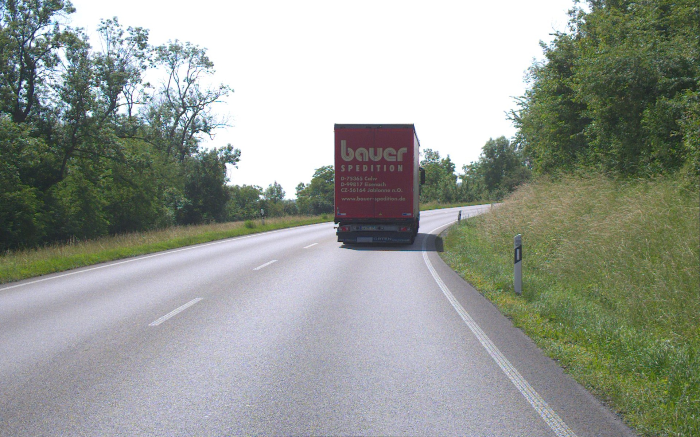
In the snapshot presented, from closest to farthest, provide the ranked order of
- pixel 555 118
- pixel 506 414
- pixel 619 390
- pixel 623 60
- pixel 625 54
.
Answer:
pixel 506 414 → pixel 619 390 → pixel 625 54 → pixel 623 60 → pixel 555 118

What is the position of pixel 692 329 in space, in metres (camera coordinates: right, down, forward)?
(3.89, 1.29, 14.08)

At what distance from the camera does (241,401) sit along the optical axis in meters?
9.58

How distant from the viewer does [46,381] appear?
412 inches

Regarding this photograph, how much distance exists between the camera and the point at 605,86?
31.7m

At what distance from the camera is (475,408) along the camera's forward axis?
9220mm

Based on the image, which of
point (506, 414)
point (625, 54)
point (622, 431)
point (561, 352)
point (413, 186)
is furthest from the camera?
point (413, 186)

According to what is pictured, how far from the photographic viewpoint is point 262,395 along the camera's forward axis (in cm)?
978

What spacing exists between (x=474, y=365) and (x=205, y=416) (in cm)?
360

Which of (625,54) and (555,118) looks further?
(555,118)

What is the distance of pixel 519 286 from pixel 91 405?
1331cm

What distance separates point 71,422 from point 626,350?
5770 millimetres

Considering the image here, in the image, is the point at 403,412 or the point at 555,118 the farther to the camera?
the point at 555,118

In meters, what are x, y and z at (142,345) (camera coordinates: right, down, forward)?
(-2.15, 1.36, 13.09)

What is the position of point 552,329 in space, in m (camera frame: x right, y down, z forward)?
(2.44, 1.37, 14.87)

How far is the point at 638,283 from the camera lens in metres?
18.3

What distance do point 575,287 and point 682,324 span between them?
600 cm

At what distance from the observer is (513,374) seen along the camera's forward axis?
10940mm

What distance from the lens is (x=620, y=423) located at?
8608 millimetres

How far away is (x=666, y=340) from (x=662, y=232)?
23.0ft

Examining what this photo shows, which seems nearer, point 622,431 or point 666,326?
point 622,431

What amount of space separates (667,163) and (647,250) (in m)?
8.61

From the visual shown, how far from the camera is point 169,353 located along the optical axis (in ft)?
40.7
